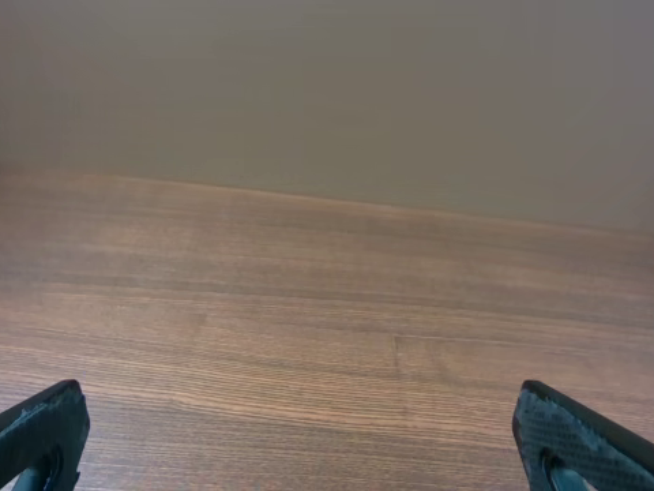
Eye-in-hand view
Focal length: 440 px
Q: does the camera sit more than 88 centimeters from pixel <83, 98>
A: Nope.
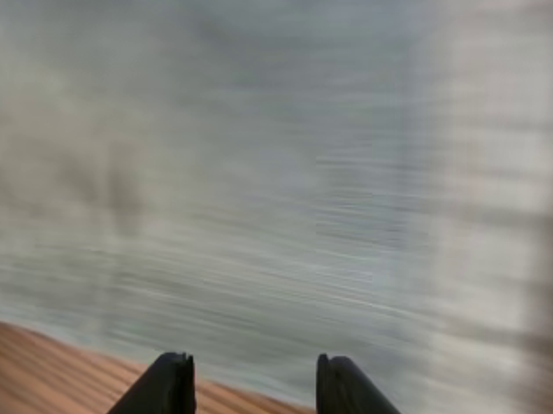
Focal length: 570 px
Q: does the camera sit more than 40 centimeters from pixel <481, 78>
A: Nope.
